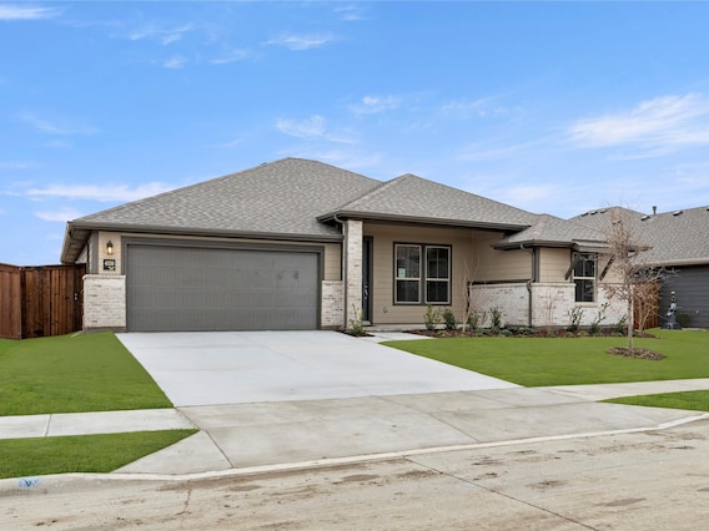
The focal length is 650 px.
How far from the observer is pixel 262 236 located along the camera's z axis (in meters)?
19.8

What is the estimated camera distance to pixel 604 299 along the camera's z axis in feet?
74.3

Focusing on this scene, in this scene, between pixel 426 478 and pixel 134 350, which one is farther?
pixel 134 350

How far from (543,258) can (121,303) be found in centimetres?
1313

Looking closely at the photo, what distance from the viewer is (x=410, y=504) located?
17.6 feet

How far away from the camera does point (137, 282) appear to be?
18.7 m

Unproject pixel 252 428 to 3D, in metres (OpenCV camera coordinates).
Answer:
(-1.28, 2.05, 8.26)

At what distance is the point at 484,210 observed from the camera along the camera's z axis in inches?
927

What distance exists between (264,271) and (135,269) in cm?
373

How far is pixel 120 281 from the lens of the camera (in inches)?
720

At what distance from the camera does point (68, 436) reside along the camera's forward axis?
7.47 meters

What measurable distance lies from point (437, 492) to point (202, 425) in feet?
12.2

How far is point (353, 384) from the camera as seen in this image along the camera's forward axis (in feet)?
38.4

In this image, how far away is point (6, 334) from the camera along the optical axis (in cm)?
1966

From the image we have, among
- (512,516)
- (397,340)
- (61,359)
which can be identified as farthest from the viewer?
(397,340)

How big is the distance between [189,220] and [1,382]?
9.20 metres

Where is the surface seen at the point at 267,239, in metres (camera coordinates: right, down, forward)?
(-2.65, -0.78, 20.06)

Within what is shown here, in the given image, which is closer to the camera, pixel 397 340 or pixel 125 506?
pixel 125 506

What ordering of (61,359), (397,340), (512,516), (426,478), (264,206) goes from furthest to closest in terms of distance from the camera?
1. (264,206)
2. (397,340)
3. (61,359)
4. (426,478)
5. (512,516)

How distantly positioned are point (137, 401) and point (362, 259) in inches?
501

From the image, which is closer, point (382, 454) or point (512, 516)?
point (512, 516)

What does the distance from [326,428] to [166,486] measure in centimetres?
273

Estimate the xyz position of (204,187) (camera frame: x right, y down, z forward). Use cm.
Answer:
(-508, -264, 2219)
